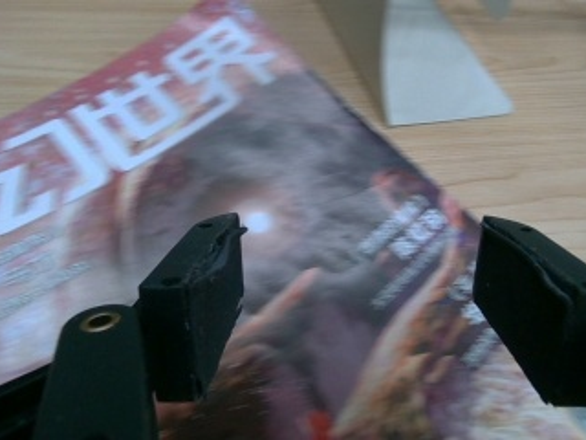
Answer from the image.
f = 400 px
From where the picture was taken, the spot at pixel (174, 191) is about 15.4cm away.
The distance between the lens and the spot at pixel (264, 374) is 12.2cm.
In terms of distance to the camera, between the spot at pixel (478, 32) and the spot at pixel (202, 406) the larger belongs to the spot at pixel (478, 32).
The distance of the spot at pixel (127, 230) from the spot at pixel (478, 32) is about 25.7cm.
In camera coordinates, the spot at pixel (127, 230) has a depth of 14.6cm.
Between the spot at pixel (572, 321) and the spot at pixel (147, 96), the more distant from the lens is the spot at pixel (147, 96).
